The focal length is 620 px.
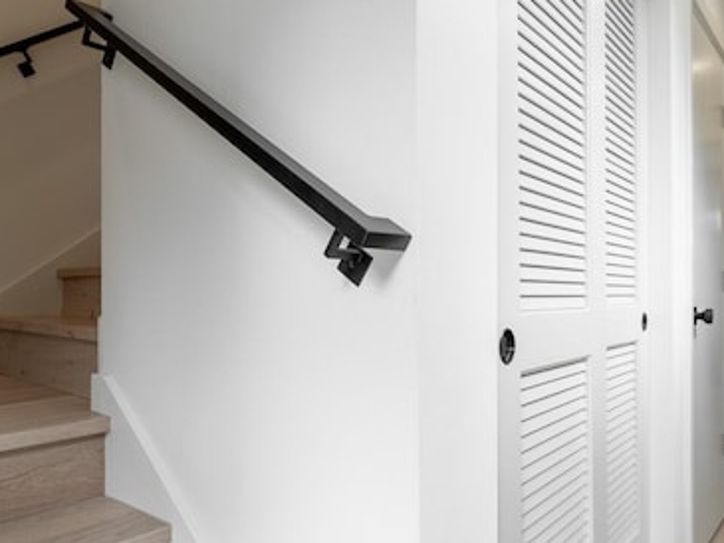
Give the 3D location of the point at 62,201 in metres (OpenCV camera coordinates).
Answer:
(-1.21, -0.28, 2.45)

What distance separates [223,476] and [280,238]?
0.46 metres

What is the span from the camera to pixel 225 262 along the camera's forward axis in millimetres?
1109

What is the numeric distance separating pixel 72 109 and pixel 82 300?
86 centimetres

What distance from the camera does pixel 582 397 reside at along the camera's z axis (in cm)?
140

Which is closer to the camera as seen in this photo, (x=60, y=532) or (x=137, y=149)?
(x=60, y=532)

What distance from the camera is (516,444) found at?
109 cm

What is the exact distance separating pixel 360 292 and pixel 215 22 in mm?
642

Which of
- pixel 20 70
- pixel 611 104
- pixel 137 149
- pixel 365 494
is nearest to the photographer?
pixel 365 494

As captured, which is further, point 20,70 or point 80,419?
point 20,70

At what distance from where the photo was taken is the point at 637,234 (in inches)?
77.2

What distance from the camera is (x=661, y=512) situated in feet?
6.39

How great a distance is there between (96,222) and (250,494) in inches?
73.6

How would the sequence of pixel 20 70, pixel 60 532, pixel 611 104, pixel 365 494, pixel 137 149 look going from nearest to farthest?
pixel 365 494
pixel 60 532
pixel 137 149
pixel 611 104
pixel 20 70

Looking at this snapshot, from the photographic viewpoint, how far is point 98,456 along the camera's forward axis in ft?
4.44

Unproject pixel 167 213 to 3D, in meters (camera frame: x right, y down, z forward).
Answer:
(-0.40, -0.12, 1.26)

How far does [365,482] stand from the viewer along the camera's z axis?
870 millimetres

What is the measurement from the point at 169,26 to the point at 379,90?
63 cm

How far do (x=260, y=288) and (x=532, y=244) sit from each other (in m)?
0.52

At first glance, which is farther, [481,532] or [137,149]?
[137,149]

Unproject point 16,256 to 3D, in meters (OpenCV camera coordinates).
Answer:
(-1.32, -0.06, 2.30)

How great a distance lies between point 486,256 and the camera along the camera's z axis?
1007mm

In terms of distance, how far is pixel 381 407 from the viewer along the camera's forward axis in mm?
852
